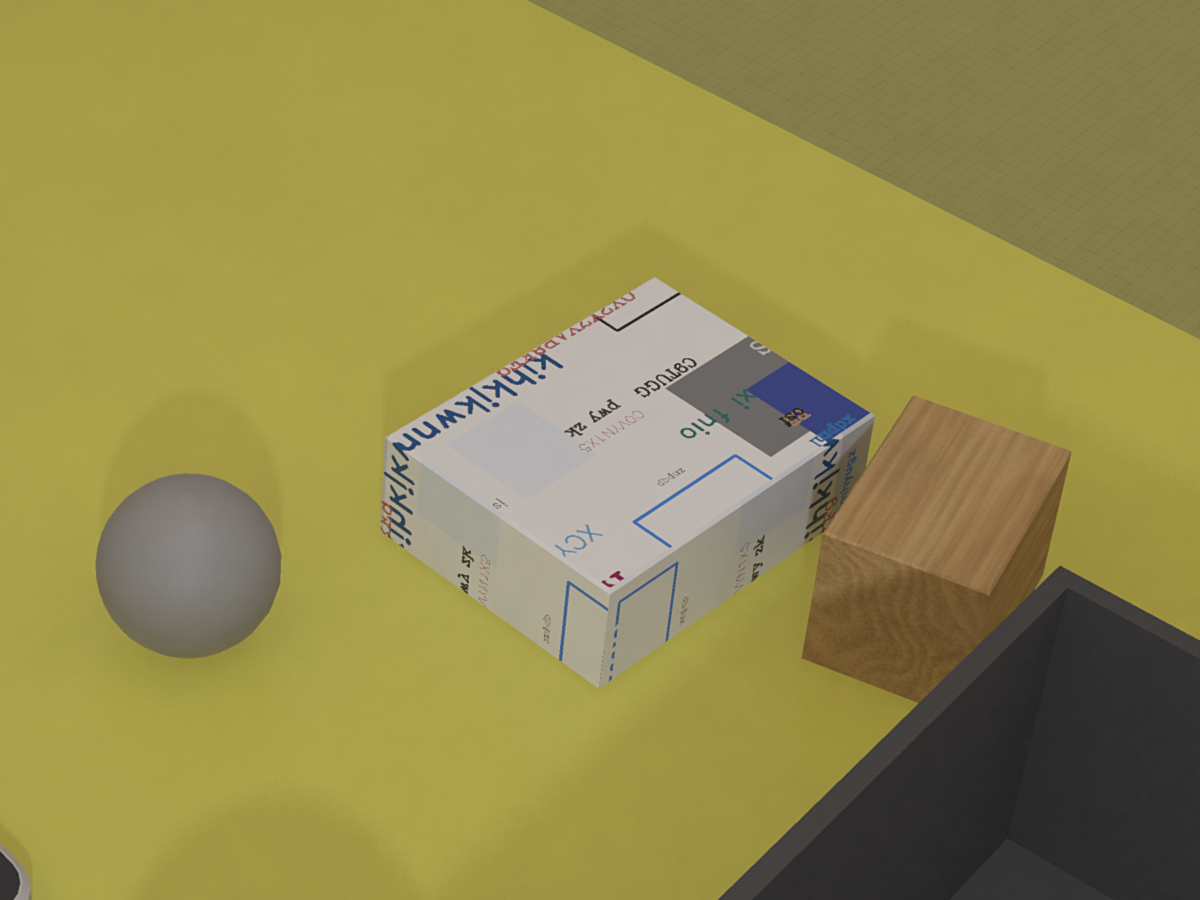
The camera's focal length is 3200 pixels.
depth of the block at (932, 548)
About 686 mm
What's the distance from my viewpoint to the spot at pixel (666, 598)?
About 702 mm
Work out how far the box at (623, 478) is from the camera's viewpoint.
About 709 mm
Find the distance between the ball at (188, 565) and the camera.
About 670 mm
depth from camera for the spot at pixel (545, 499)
About 701 mm
